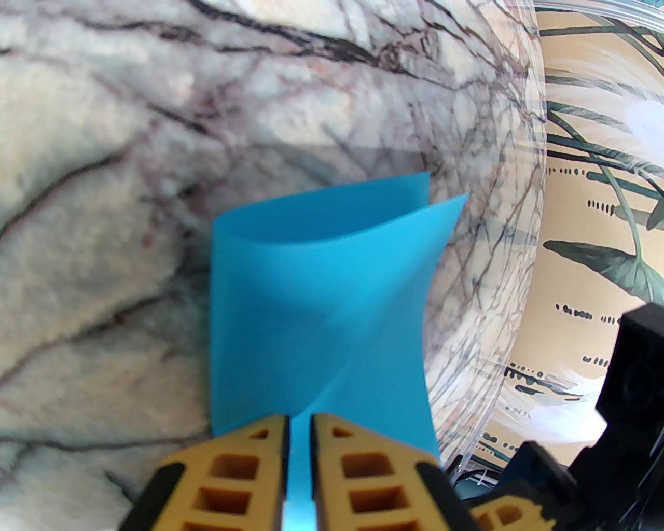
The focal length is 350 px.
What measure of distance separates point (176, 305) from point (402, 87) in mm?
90

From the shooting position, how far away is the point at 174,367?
2.54 inches

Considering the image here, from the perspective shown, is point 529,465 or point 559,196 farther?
point 559,196

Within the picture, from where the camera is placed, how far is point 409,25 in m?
0.093

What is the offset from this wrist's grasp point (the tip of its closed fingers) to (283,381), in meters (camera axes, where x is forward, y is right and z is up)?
(-0.007, 0.001, 0.013)

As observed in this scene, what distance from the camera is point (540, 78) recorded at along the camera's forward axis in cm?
31.1

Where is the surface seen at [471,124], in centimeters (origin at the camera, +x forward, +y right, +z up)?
(14.3, 8.2, 6.3)

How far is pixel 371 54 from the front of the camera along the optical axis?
0.084 metres

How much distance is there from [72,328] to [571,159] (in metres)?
0.611

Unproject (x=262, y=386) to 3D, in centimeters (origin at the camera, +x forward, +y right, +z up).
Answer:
(8.0, -0.9, -3.2)

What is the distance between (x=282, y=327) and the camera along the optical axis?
7.7 cm

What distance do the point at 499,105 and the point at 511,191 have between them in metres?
0.077

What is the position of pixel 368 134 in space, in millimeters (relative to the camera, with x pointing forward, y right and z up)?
(90, 19, 33)

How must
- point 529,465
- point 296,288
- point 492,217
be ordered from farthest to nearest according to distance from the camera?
point 492,217
point 529,465
point 296,288

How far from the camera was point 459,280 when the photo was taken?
6.67 inches

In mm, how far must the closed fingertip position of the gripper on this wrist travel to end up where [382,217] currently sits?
64

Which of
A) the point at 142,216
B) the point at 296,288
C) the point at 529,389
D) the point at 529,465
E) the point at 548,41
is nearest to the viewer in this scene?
the point at 142,216

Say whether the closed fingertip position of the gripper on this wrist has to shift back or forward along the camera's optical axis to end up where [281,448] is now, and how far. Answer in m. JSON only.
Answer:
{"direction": "back", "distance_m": 0.021}

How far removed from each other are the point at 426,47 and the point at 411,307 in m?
0.098

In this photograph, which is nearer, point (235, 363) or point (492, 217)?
point (235, 363)

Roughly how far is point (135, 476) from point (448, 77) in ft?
0.560

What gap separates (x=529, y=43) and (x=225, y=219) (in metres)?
0.405

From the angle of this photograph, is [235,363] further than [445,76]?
No

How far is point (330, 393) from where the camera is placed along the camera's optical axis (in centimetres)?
10.4

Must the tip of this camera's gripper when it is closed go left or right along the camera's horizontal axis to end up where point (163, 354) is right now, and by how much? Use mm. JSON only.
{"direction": "left", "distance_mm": 22}

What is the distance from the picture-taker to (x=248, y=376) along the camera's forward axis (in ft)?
0.247

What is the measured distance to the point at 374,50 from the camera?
0.276 feet
